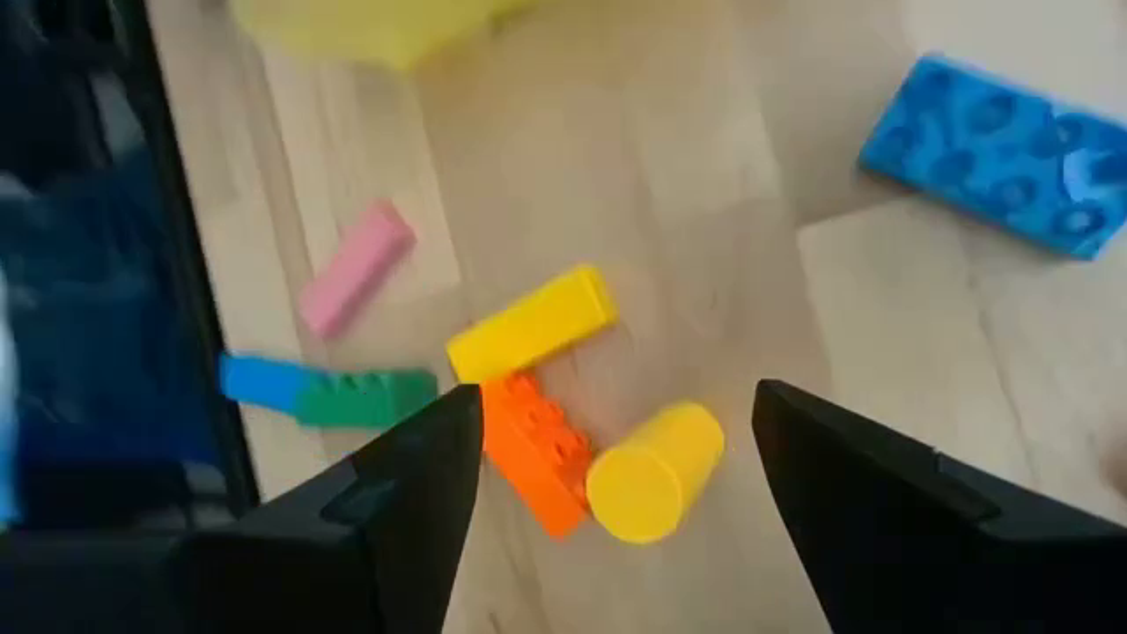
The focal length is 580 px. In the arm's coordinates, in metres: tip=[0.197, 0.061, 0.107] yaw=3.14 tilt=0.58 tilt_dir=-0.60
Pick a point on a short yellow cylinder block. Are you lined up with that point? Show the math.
Short yellow cylinder block: at (655, 471)
Where the gripper would land: (740, 358)
Error right in the image ~ -0.010 m
Error up in the image ~ -0.025 m
Image right, in the arm's axes = (cos(yaw), sin(yaw)) = (cos(3.14), sin(3.14)) = (-1.000, 0.002)
Image up, in the arm's axes = (-sin(yaw), cos(yaw)) = (-0.002, -1.000)
Move = error right * image right + error up * image up = -0.010 * (-1.000, 0.002) + (-0.025) * (-0.002, -1.000) = (0.010, 0.025) m
New position = tip + move = (0.197, 0.061) + (0.010, 0.025) = (0.207, 0.086) m
Distance to move = sqrt(0.010**2 + 0.025**2) = 0.027 m
Lined up (within 0.02 m)? 0.027 >= 0.02, so no
